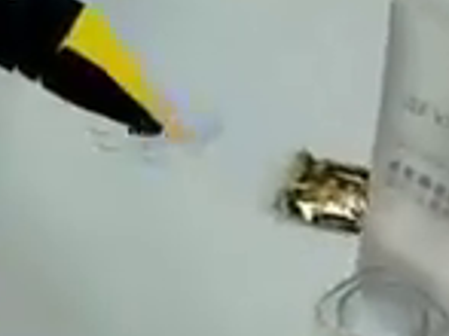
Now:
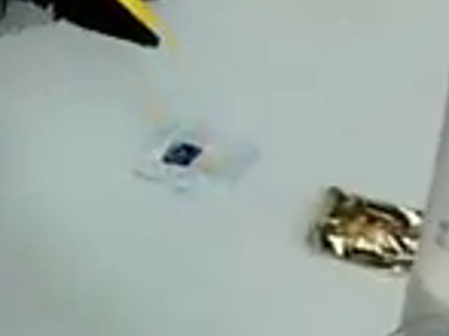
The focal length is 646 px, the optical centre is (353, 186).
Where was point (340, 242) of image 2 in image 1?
[309, 208]
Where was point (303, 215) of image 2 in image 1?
[272, 181]
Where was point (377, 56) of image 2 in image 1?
[349, 23]
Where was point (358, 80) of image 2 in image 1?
[330, 47]
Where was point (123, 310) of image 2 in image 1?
[83, 284]
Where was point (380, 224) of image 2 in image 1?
[351, 188]
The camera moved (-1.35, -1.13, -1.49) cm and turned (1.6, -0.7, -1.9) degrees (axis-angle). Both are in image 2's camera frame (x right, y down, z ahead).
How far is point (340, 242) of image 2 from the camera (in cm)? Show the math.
Same point in image 1: (309, 208)
Lens distortion: small
Corrected for the turn = (309, 208) rotated by (-1.6, 0.7, 1.9) degrees = (316, 225)
Shift in x = 316 - 340 = -24 px
Pixels from centre = 316 - 353 = -37 px
Depth = (focal length × move right - pixels from centre × move ahead) / shift = (646 × (-1.35) - (-37) × (-1.49)) / (-24) = (-872.1 - 55.13) / (-24) = -927.23 / (-24) = 38.6 cm
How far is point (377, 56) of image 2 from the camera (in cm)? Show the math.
Same point in image 1: (349, 23)
Lens distortion: small
Corrected for the turn = (349, 23) rotated by (-1.6, 0.7, 1.9) degrees = (362, 42)
Shift in x = 362 - 377 = -15 px
Pixels from centre = 362 - 353 = 9 px
Depth = (focal length × move right - pixels from centre × move ahead) / shift = (646 × (-1.35) - 9 × (-1.49)) / (-15) = (-872.1 - (-13.41)) / (-15) = -858.69 / (-15) = 57.2 cm
